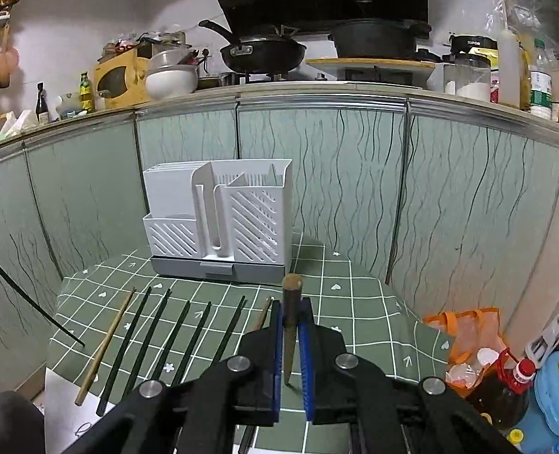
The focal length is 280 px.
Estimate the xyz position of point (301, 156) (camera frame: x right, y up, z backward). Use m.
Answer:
(0.055, 0.182, -0.713)

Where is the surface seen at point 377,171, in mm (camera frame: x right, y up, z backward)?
(237, 137, -644)

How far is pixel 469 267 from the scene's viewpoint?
611 millimetres

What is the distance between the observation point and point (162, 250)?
44.9cm

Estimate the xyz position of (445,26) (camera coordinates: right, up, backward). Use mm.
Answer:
(678, 856, -796)

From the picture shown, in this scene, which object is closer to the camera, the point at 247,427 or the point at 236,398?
the point at 236,398

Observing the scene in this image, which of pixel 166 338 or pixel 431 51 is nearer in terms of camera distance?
pixel 166 338

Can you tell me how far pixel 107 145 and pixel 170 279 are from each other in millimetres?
660

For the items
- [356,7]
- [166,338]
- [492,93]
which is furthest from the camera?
[356,7]

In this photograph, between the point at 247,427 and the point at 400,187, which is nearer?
the point at 247,427

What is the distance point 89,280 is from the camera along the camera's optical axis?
441 millimetres

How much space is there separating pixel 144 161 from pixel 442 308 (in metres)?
1.11

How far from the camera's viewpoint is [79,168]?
727mm

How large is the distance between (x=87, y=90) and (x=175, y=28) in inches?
24.63

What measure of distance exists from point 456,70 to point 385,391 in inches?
31.04

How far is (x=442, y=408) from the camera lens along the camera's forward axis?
2.10 inches

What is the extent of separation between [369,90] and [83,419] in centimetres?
77.9

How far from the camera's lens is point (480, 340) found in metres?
0.53

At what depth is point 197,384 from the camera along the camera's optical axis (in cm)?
6.8

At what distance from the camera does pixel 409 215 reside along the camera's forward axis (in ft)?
2.09

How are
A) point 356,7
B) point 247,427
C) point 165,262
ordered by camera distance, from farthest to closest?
point 356,7 > point 165,262 > point 247,427

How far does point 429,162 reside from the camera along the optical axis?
0.57 metres

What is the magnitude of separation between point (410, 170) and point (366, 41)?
0.46 metres
